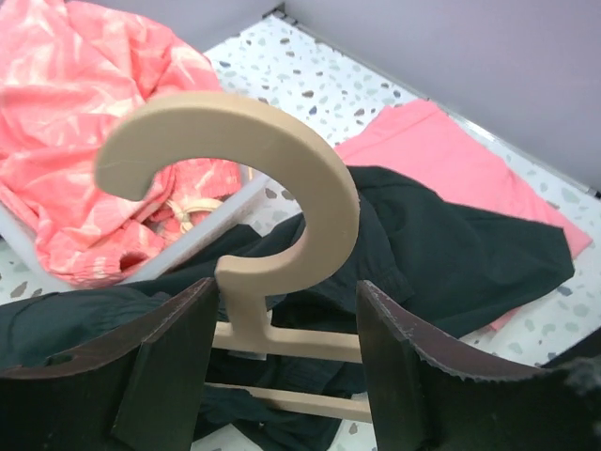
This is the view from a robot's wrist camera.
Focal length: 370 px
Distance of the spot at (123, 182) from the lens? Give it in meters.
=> 0.110 meters
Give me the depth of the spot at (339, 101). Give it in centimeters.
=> 58.5 centimeters
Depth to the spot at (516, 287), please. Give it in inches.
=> 15.9 inches
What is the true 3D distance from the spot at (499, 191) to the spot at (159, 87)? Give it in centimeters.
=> 46.0 centimeters
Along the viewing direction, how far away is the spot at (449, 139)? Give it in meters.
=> 0.529 meters
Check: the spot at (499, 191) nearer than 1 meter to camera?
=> yes
